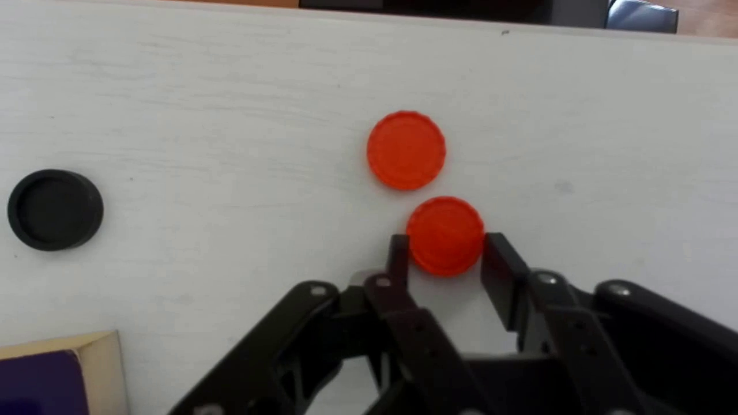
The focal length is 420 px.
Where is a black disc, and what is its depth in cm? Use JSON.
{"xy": [55, 203], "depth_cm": 16.1}
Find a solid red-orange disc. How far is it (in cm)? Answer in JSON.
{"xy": [444, 231], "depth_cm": 16.6}
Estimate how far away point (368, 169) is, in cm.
17.1
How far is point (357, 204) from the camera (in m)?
0.170
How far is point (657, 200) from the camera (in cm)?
17.6
